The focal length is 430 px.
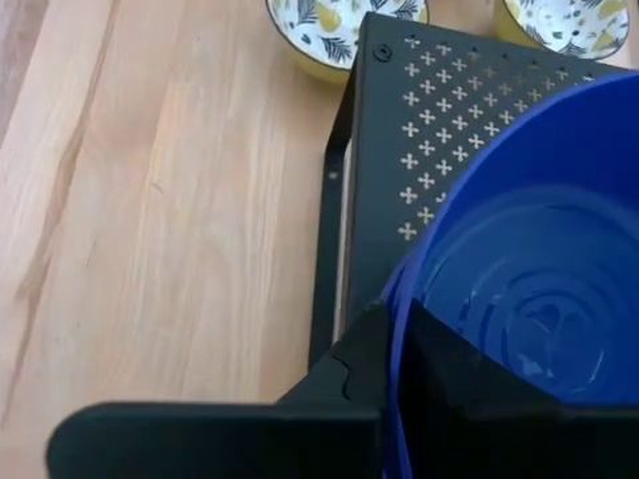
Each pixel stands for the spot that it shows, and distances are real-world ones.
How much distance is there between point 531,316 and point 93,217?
0.278 m

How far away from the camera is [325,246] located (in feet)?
1.020

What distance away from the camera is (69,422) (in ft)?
0.113

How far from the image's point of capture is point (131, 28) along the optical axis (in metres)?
0.344

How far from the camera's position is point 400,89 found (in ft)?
0.650

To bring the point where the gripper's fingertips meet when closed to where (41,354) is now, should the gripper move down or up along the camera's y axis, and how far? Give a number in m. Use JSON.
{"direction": "down", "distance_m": 0.051}

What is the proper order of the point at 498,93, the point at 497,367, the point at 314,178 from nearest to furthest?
1. the point at 497,367
2. the point at 498,93
3. the point at 314,178

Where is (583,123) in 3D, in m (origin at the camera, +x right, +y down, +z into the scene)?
(0.070, -0.031, 0.110)

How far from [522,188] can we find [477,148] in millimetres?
76

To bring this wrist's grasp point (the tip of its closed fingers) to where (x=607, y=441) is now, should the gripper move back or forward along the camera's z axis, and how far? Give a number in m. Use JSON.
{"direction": "back", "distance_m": 0.076}

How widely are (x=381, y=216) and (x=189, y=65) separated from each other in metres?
0.244

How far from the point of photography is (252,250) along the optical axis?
307mm

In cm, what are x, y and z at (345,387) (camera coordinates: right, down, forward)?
(0.4, 2.1, 6.2)

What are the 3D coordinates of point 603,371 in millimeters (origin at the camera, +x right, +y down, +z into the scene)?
(92, 43, 133)

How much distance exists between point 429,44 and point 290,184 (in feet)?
0.488

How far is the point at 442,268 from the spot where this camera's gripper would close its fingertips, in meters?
0.029

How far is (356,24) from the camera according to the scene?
35.5 centimetres

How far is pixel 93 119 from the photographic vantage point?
319 mm

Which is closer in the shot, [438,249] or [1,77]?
[438,249]

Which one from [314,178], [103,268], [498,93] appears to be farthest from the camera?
[314,178]

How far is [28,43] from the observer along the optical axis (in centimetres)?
32.8

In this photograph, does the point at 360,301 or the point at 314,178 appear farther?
the point at 314,178

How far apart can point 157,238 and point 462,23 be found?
33.1 cm

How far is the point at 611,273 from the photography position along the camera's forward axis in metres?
0.134

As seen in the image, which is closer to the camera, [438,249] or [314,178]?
[438,249]

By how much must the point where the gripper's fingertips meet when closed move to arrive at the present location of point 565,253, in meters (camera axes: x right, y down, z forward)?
(0.061, -0.015, 0.024)

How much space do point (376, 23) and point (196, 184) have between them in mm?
171
